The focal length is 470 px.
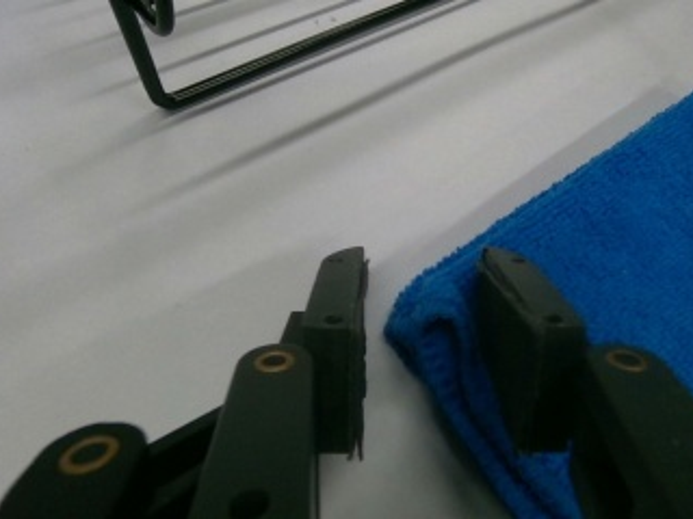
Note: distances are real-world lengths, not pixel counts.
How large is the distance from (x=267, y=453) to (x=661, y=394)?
0.050 meters

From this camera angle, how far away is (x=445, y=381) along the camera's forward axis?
0.300 ft

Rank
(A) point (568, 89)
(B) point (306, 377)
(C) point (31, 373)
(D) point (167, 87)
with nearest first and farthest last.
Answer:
(B) point (306, 377) < (C) point (31, 373) < (D) point (167, 87) < (A) point (568, 89)

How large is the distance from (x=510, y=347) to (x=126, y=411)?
7.8 cm

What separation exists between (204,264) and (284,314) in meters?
0.023

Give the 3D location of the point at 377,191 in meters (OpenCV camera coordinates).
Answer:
(0.009, -0.019, 0.130)

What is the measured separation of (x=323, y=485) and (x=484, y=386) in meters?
0.040

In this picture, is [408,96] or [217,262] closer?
[217,262]

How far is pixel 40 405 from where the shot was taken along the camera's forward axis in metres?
0.099

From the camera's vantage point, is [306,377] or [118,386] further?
[118,386]

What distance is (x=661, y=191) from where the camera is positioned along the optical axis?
0.378 feet

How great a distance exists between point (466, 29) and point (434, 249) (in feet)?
0.293

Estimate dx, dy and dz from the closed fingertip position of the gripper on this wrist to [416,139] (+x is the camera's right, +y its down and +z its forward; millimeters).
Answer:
(5, -43, 27)

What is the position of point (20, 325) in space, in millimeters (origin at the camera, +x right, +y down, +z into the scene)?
(-70, 14, 105)

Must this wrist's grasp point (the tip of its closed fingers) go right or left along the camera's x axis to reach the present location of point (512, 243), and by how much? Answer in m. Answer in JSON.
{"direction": "right", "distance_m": 0.019}

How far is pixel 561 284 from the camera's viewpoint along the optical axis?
0.321 ft

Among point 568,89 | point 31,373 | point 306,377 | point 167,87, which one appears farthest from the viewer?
point 568,89

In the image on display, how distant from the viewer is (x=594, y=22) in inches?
6.86

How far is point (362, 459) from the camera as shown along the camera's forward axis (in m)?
0.101

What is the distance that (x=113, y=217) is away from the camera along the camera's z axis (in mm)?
118

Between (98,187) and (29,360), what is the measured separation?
44mm

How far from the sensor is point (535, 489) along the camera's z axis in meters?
0.084

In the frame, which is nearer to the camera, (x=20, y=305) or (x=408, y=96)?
(x=20, y=305)

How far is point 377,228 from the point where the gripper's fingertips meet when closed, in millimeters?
22

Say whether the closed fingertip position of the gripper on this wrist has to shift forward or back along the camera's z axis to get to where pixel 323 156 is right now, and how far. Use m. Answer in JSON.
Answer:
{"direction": "forward", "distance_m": 0.020}

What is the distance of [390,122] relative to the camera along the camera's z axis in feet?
0.462

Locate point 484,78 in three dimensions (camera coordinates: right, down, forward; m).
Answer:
(0.046, -0.060, 0.154)
